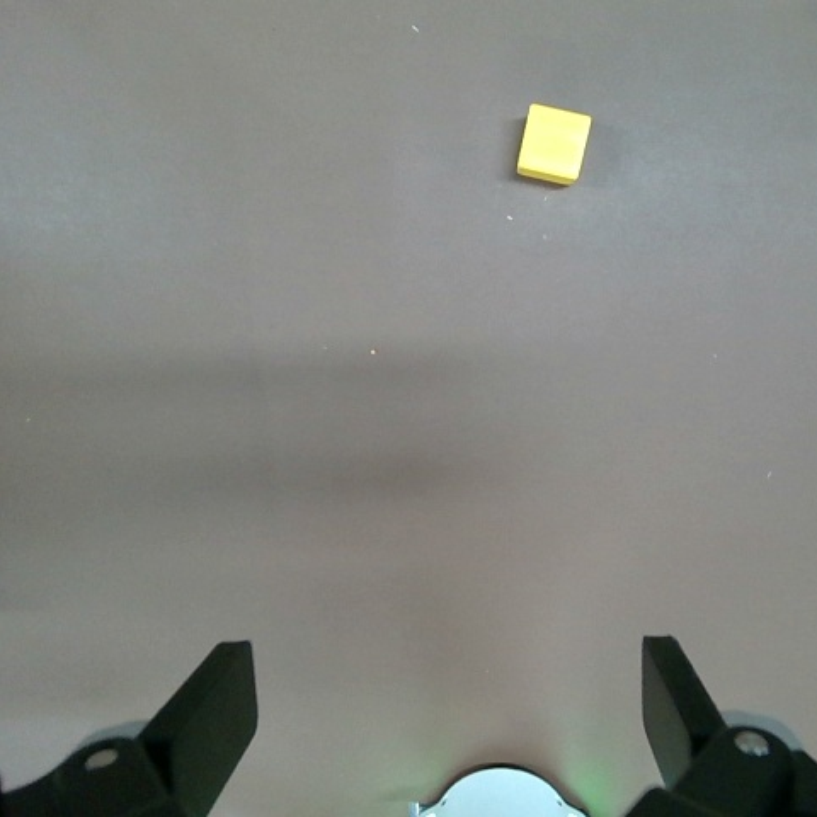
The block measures 5 cm across.
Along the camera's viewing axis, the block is 53 cm out.
